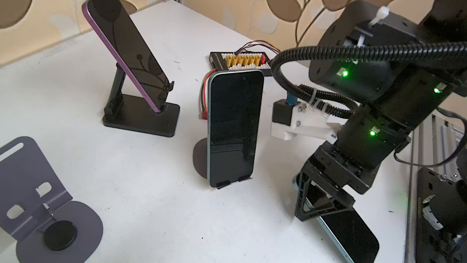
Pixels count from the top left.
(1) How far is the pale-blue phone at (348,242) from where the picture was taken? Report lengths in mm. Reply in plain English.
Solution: About 321 millimetres from the camera.
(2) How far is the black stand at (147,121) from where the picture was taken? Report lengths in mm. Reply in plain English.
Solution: About 401 millimetres from the camera.
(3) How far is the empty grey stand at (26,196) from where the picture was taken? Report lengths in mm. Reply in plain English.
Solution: About 229 millimetres from the camera.
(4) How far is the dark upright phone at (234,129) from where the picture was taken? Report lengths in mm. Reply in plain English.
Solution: About 308 millimetres from the camera.
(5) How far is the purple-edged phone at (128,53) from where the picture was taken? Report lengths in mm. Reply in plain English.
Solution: About 310 millimetres from the camera.
